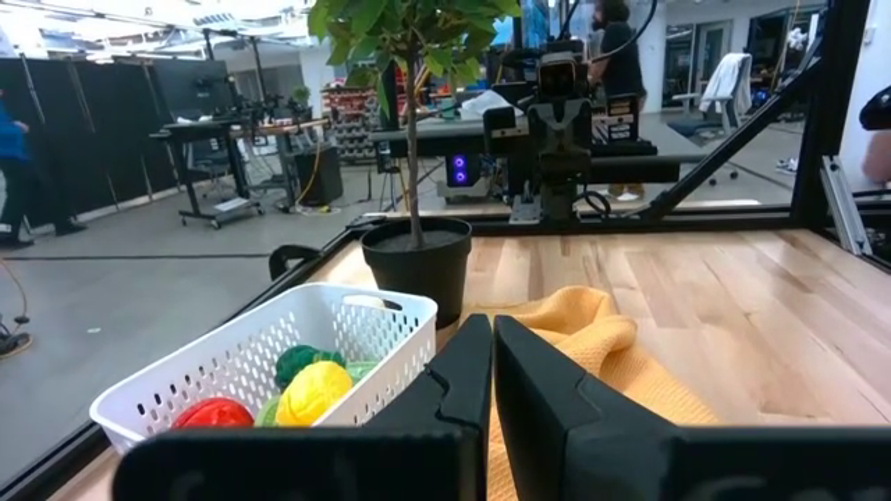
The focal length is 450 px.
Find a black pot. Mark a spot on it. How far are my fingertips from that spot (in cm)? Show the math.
Where the fingertips would meet: at (491, 333), depth ~ 11.0 cm
Black pot: at (425, 272), depth ~ 47.7 cm
Ahead = object depth - fingertip depth = 47.7 - 11.0 = 36.7 cm
Right of the fingertips ~ -3.6 cm
Down from the fingertips ~ -0.1 cm
Total distance = sqrt(ahead**2 + right**2 + down**2) = sqrt(36.7**2 + (-3.6)**2 + (-0.1)**2) = 36.9 cm
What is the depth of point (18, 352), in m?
2.195
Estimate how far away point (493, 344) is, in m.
0.091
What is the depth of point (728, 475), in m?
0.036
